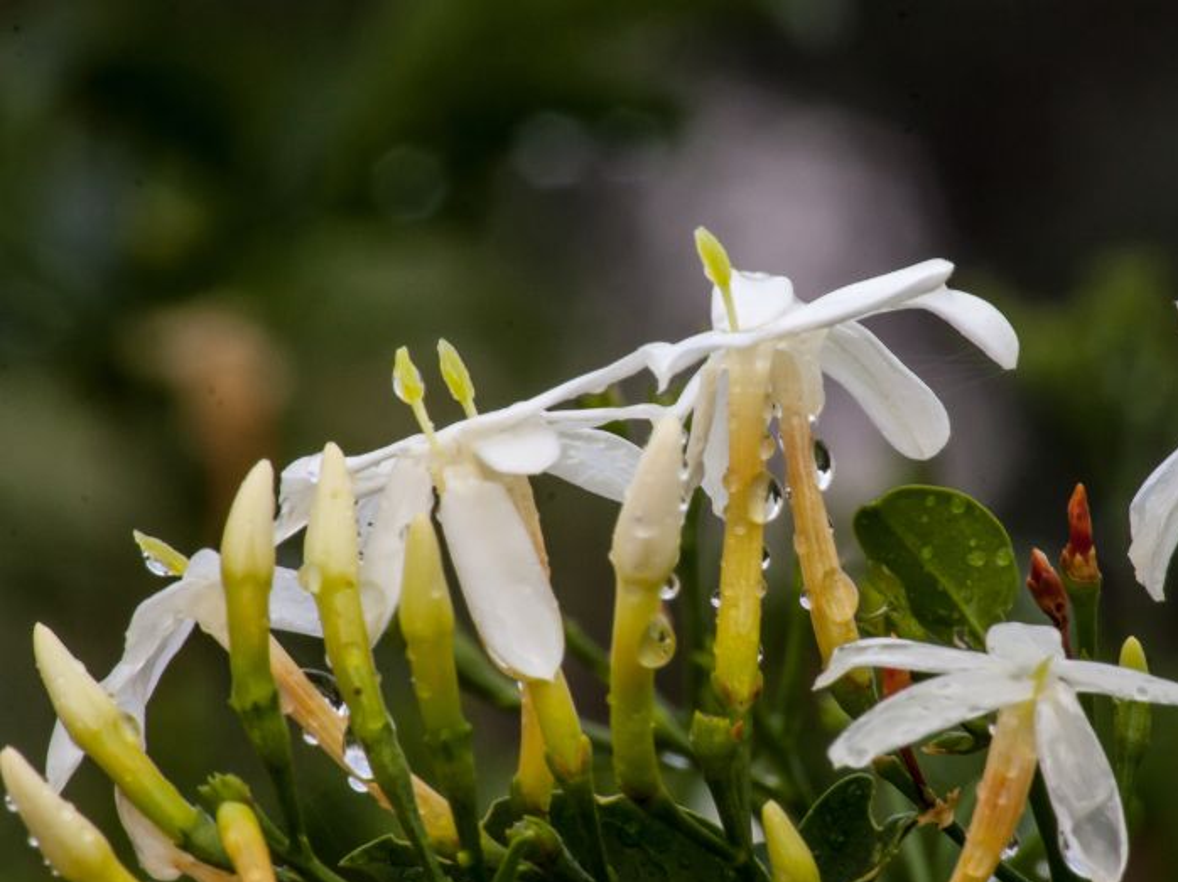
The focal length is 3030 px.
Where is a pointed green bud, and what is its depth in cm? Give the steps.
Pixel: (110, 737)
Endpoints: (32, 628), (188, 837)
Apparent size = √((188 − 32)² + (837 − 628)²) = 261 px
True size ≈ 1.7 cm
Distance = focal length × true size / apparent size = 3030 × 1.7 / 261 = 19.7 cm
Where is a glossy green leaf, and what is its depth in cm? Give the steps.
Pixel: (942, 557)
Endpoints: (880, 498), (1006, 616)
Apparent size = √((1006 − 880)² + (616 − 498)²) = 173 px
True size ≈ 1.2 cm
Distance = focal length × true size / apparent size = 3030 × 1.2 / 173 = 21.0 cm
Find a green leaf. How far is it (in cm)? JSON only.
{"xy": [672, 877], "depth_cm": 21.3}
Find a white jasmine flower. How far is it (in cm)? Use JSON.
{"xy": [1055, 720], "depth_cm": 19.5}
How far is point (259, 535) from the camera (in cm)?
20.4
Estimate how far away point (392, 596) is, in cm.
20.5
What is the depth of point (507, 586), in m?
0.200
